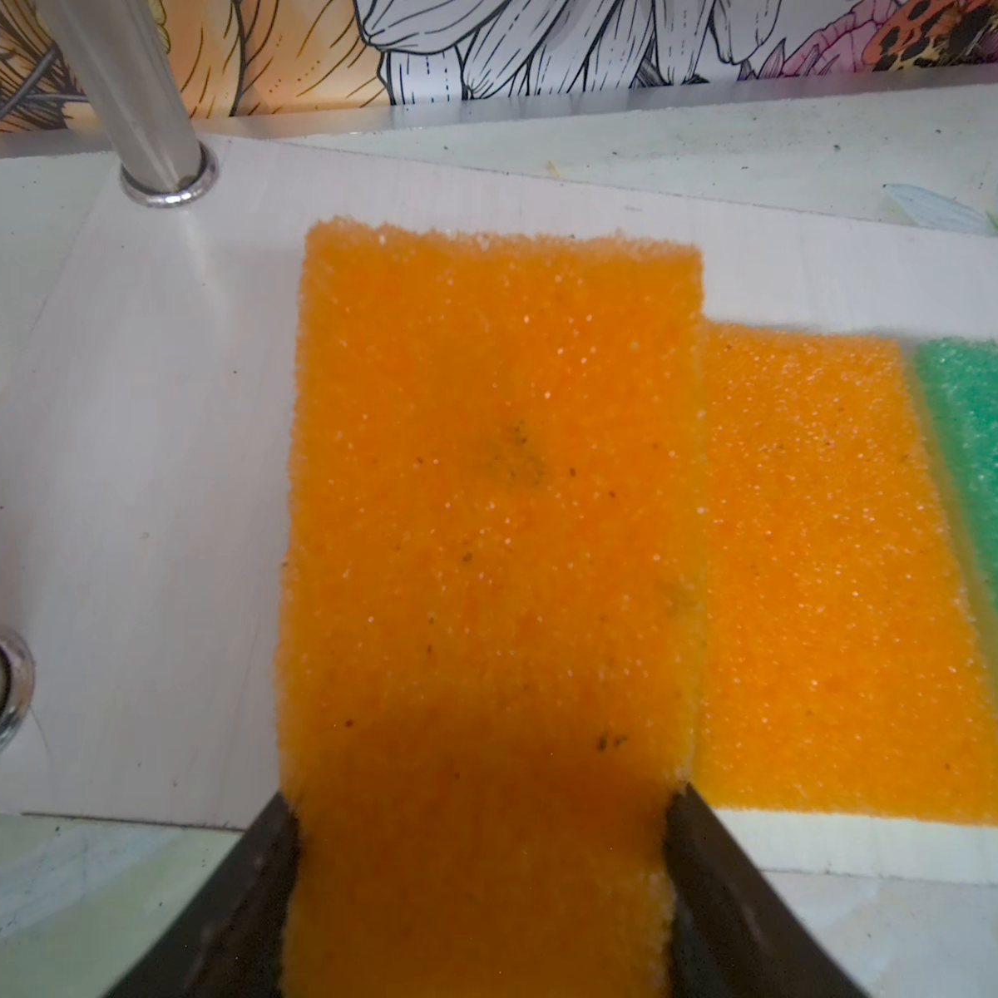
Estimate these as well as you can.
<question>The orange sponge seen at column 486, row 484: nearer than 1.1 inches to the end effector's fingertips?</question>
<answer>nope</answer>
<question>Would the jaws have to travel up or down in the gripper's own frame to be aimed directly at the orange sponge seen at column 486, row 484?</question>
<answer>up</answer>
